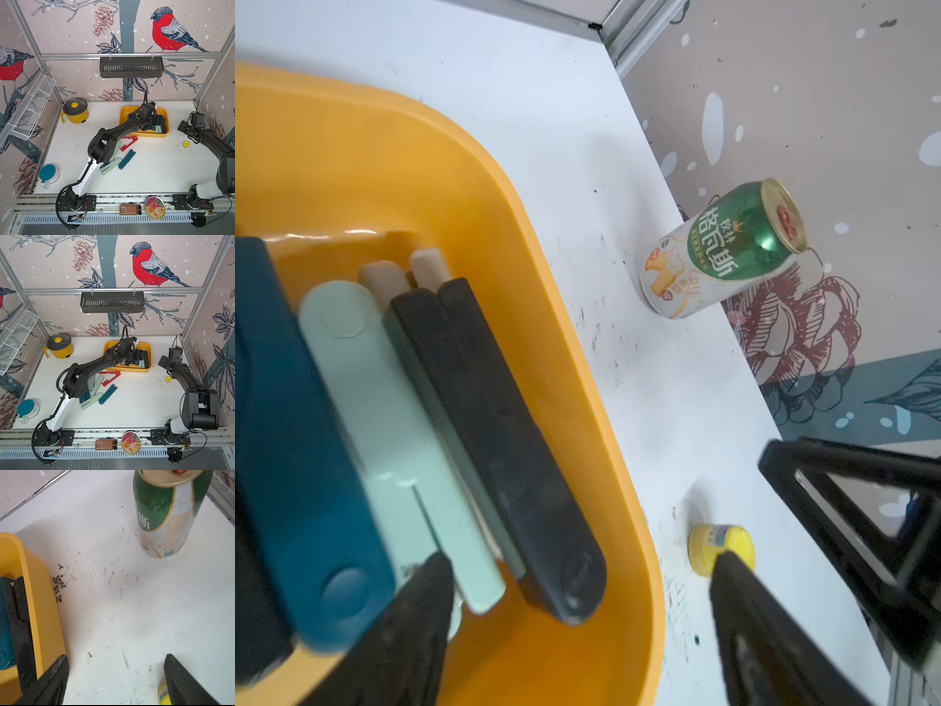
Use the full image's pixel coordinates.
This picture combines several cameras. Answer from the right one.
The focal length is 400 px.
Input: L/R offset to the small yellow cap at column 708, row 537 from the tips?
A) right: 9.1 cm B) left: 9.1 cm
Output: A) right: 9.1 cm
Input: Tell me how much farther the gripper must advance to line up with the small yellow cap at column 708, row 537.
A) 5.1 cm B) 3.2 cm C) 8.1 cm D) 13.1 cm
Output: D) 13.1 cm
